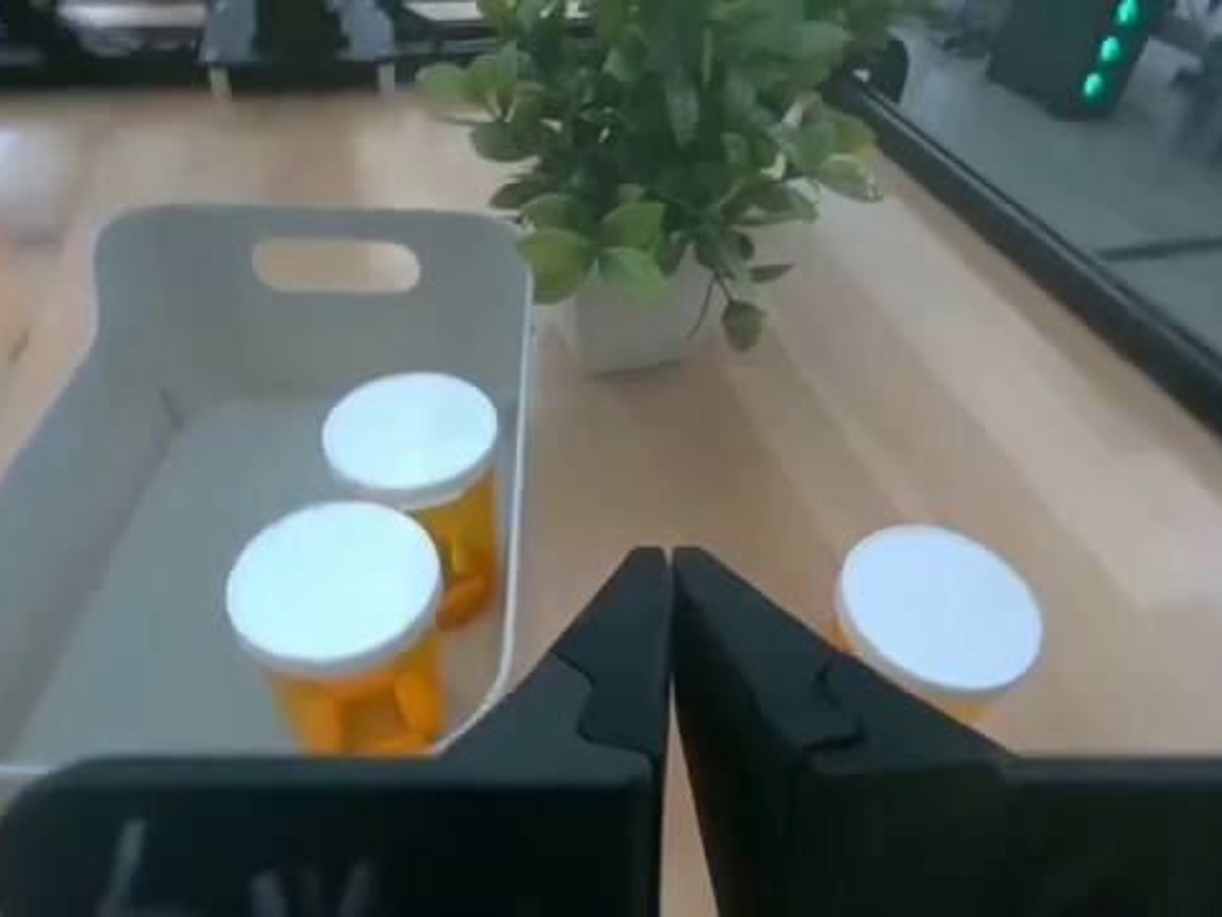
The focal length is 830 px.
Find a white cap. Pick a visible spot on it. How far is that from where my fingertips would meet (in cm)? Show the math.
Where the fingertips would meet: at (677, 603), depth ≈ 10.9 cm
White cap: at (334, 574), depth ≈ 18.8 cm
Ahead = object depth - fingertip depth = 18.8 - 10.9 = 7.9 cm
Right of the fingertips ≈ -7.0 cm
Down from the fingertips ≈ 0.7 cm
Distance = sqrt(ahead^2 + right^2 + down^2) = sqrt(7.9^2 + (-7.0)^2 + 0.7^2) = 10.6 cm
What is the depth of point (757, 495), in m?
0.313
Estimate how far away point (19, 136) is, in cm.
50.4
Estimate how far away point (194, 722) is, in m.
0.236
